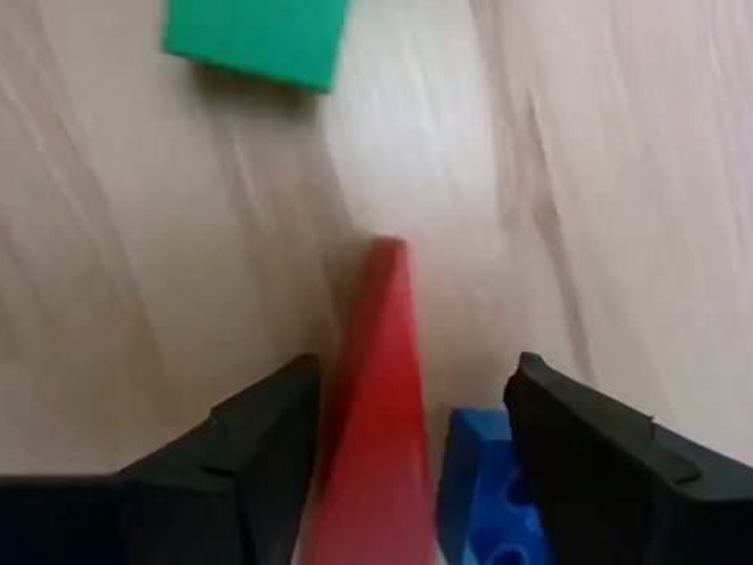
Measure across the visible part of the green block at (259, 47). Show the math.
Physical size: about 3.1 cm
Edge pixels: (162, 47), (339, 47)
Size in the image = 339 - 162 = 177 px
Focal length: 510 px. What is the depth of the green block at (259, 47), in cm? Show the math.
Depth = focal length * physical size / size in the image = 510 * 3.1 / 177 = 8.9 cm
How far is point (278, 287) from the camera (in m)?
0.109
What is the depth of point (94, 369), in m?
0.104
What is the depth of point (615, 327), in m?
0.123
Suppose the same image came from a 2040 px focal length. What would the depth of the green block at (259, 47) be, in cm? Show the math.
Depth = focal length * physical size / size in the image = 2040 * 3.1 / 177 = 35.7 cm
